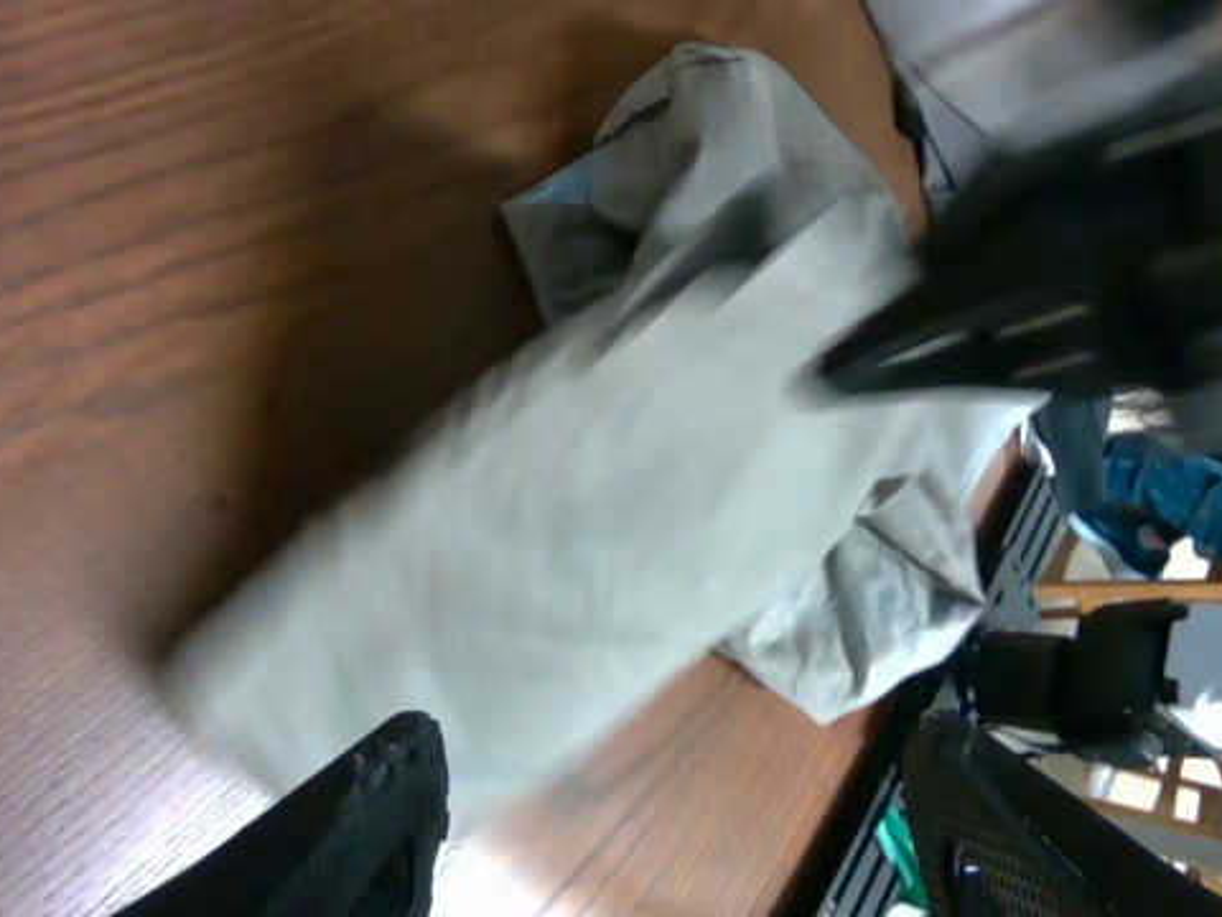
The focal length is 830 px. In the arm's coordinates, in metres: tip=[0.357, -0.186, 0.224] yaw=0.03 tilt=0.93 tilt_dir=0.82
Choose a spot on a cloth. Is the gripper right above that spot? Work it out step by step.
Cloth: at (627, 505)
Where the gripper would land: (203, 645)
Error right in the image ~ 0.086 m
Error up in the image ~ 0.042 m
Image right, in the arm's axes = (cos(yaw), sin(yaw)) = (cos(0.03), sin(0.03)) = (1.000, 0.030)
Image up, in the arm's axes = (-sin(yaw), cos(yaw)) = (-0.030, 1.000)
Move = error right * image right + error up * image up = 0.086 * (1.000, 0.030) + 0.042 * (-0.030, 1.000) = (0.085, 0.045) m
New position = tip + move = (0.357, -0.186) + (0.085, 0.045) = (0.442, -0.141) m
Distance to move = sqrt(0.085**2 + 0.045**2) = 0.096 m
Lined up (within 0.02 m)? 0.096 >= 0.02, so no
